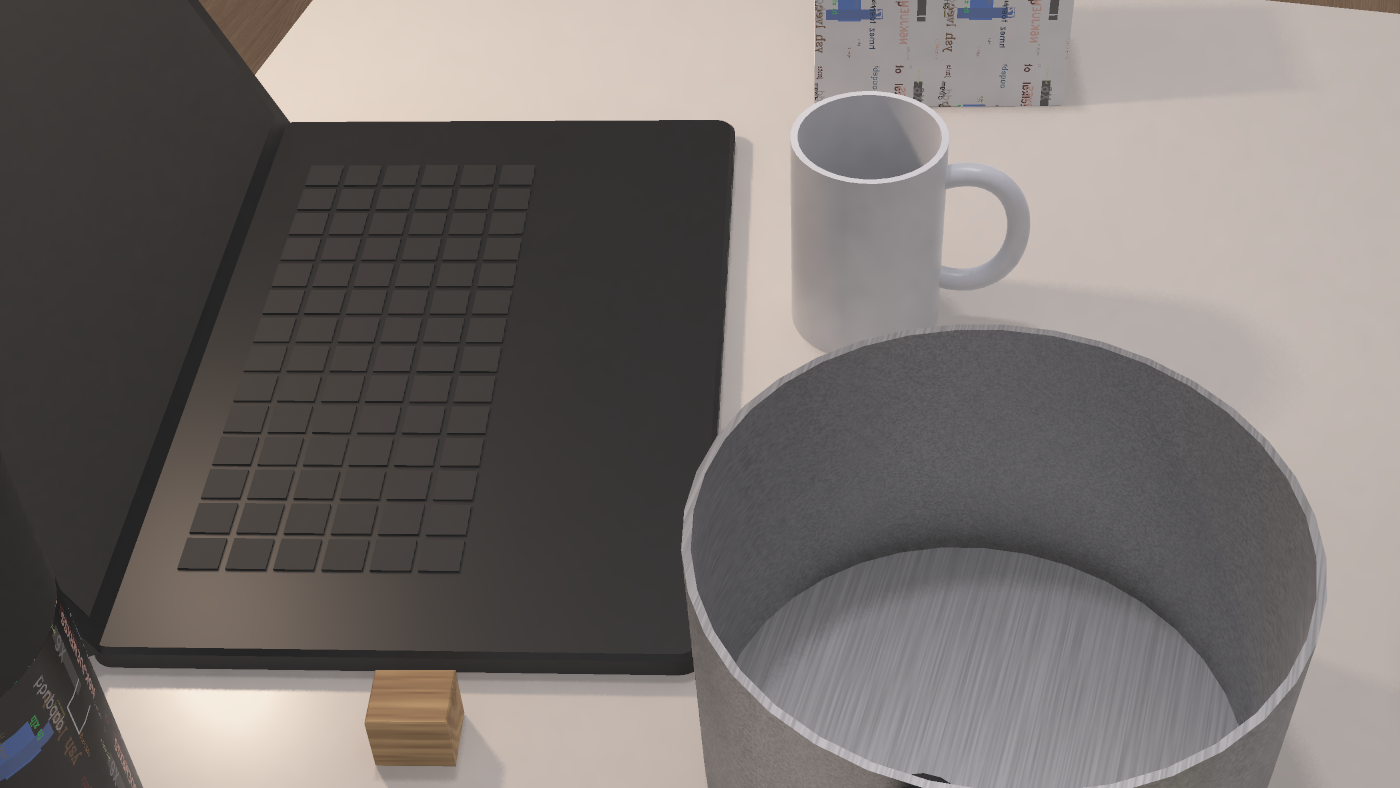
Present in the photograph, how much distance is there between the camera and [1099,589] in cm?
71.3

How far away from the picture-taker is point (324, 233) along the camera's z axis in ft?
2.887

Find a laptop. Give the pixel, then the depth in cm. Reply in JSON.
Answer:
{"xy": [348, 363], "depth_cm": 81.1}

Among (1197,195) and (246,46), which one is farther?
(246,46)

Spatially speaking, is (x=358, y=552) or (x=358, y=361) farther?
(x=358, y=361)

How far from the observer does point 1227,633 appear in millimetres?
663

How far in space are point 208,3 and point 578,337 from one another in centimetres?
198.1

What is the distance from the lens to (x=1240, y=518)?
2.085 feet

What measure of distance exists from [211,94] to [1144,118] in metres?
0.460

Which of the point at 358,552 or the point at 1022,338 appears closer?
the point at 1022,338

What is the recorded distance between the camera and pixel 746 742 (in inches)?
22.35

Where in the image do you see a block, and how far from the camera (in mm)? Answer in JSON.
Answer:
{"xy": [414, 718], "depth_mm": 654}

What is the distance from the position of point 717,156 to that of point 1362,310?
1.011ft

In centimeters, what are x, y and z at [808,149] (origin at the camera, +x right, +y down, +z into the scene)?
(4.7, -10.5, 80.1)

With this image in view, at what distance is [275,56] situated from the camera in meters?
1.015

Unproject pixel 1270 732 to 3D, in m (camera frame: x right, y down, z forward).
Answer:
(0.167, 0.099, 0.547)

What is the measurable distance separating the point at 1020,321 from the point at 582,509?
224mm

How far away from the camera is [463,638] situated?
2.288 ft

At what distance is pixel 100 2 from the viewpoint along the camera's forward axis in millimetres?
826
